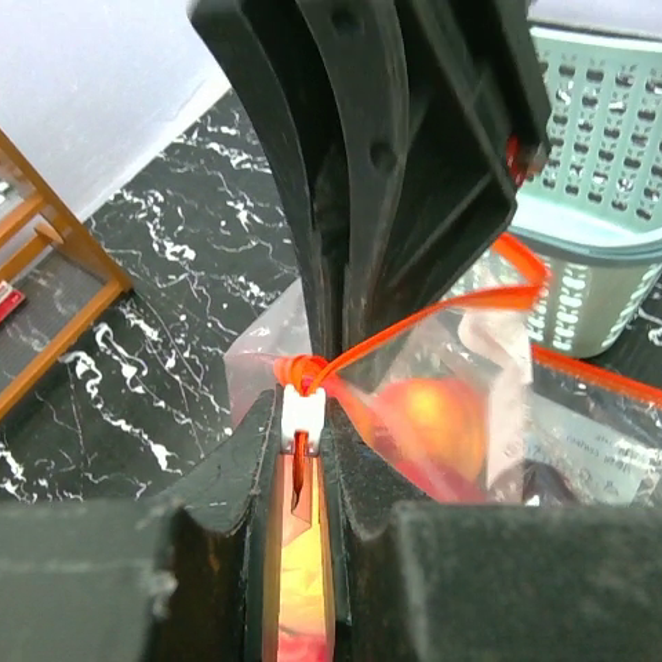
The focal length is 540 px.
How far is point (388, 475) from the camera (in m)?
0.090
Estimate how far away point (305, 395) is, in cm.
12.8
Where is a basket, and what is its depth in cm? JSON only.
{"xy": [651, 171], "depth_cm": 44.0}
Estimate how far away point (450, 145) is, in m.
0.148
